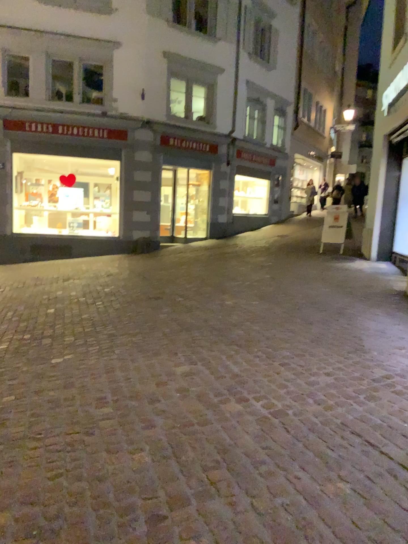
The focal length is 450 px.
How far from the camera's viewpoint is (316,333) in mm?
4238

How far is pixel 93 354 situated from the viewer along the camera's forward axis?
3.99m

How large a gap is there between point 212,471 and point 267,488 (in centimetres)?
29

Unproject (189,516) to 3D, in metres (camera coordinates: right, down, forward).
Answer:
(-0.06, 1.03, 1.85)

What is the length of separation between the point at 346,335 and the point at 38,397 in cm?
267

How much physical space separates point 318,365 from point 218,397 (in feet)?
2.95

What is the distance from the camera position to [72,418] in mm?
2818

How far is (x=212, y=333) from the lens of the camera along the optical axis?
4.39 metres

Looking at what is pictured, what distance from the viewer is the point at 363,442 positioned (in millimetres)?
2309

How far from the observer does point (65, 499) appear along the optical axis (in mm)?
2018

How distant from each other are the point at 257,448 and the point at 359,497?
1.86 feet

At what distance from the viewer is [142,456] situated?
7.60 ft

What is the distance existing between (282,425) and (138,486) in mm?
886

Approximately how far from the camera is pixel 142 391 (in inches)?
124

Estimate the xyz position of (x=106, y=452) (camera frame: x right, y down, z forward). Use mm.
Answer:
(-514, 989, 2389)

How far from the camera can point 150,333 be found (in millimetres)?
4500

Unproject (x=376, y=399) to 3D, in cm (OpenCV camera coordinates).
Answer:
(107, 83, 279)
